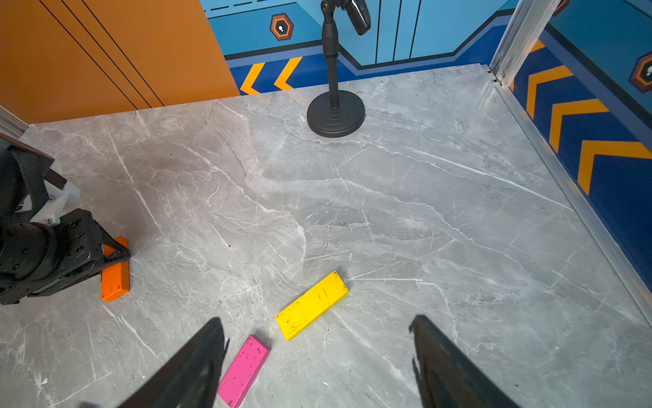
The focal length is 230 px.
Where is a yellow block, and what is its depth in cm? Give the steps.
Pixel: (329, 291)
Opposite edges: (281, 329), (342, 281)
Size in the image = √((342 − 281)² + (329 − 281)²) = 78 px
True size ≈ 9.0 cm
Depth = focal length × true size / size in the image = 230 × 9.0 / 78 = 26.5 cm
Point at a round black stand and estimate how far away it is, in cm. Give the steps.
Pixel: (331, 122)
Opposite edges: (307, 118), (365, 110)
Size in the image = √((365 − 307)² + (118 − 110)²) = 59 px
True size ≈ 11.3 cm
Depth = focal length × true size / size in the image = 230 × 11.3 / 59 = 44.1 cm
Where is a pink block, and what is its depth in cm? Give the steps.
Pixel: (241, 374)
Opposite edges: (230, 365), (254, 378)
Size in the image = √((254 − 230)² + (378 − 365)²) = 27 px
True size ≈ 3.1 cm
Depth = focal length × true size / size in the image = 230 × 3.1 / 27 = 26.4 cm
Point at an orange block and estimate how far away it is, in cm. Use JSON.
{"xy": [114, 274], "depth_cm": 33.5}
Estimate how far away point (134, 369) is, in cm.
28.3
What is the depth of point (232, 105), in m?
0.522
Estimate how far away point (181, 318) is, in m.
0.306
